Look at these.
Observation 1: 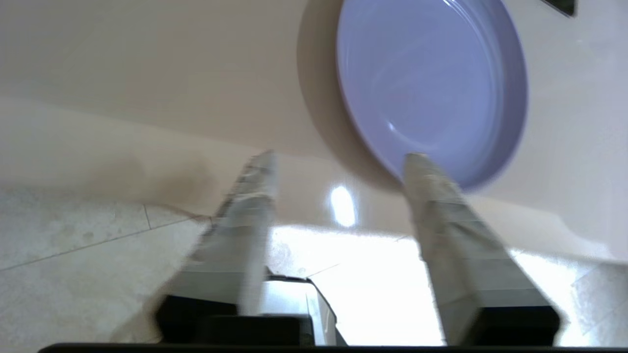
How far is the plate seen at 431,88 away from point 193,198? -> About 20.9 cm.
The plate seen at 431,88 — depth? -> About 27.0 cm.
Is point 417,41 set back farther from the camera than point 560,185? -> No.
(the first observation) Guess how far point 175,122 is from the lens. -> About 18.8 cm.
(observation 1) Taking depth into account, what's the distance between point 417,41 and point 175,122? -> About 20.2 cm.
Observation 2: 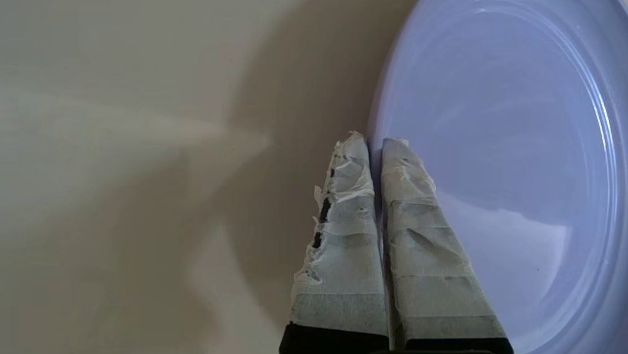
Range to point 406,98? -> About 15.8 cm.
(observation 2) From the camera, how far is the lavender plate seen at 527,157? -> About 18.4 cm.
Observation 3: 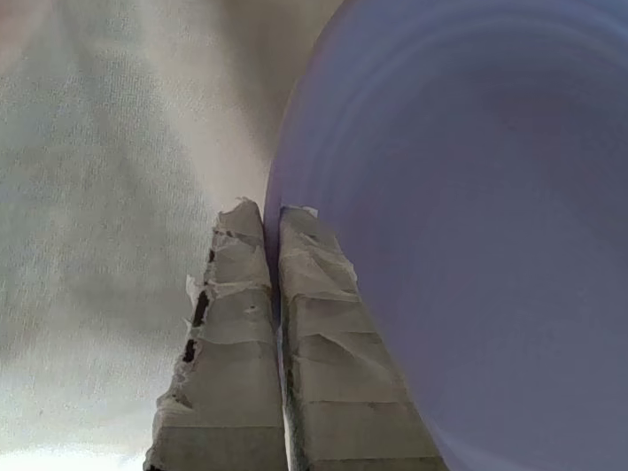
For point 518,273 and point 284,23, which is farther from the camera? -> Point 518,273.
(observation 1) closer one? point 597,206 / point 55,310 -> Point 597,206.
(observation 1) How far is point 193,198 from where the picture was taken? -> About 19.0 cm.
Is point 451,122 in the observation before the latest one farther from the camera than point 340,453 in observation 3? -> Yes.
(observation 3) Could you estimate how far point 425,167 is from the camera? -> About 18.3 cm.
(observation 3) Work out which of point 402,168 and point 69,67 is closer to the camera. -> Point 69,67.
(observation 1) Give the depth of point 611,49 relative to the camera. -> About 42.3 cm.
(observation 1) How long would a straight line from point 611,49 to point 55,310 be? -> About 120.9 cm.
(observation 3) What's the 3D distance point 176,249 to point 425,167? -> About 8.0 cm.
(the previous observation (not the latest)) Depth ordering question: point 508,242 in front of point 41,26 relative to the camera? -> No.
